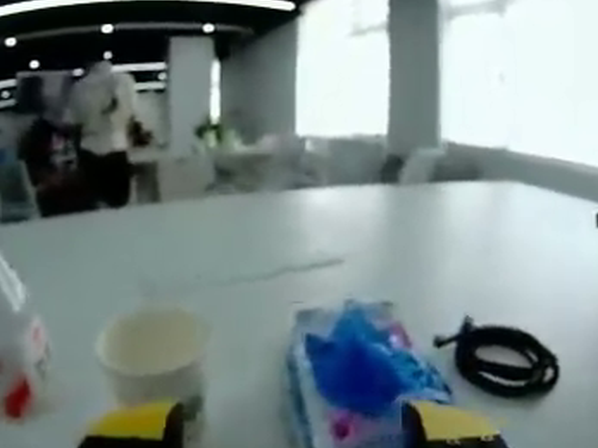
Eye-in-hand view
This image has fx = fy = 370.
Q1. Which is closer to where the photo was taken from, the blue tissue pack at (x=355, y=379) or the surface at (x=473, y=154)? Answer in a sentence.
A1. Between the blue tissue pack at (x=355, y=379) and the surface at (x=473, y=154), the one that comes first in depth is the blue tissue pack at (x=355, y=379).

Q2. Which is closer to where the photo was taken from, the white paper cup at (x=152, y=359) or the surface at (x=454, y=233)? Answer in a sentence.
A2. Between the white paper cup at (x=152, y=359) and the surface at (x=454, y=233), the one that comes first in depth is the white paper cup at (x=152, y=359).

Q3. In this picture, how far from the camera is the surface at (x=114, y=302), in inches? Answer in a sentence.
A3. In camera coordinates, the surface at (x=114, y=302) has a depth of 15.7 inches.

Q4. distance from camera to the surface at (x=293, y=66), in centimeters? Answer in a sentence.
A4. In camera coordinates, the surface at (x=293, y=66) has a depth of 460.4 centimeters.

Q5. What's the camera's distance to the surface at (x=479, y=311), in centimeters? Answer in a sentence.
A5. The surface at (x=479, y=311) sits 39.5 centimeters from the camera.

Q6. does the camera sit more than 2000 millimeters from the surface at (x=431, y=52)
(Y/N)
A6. Y

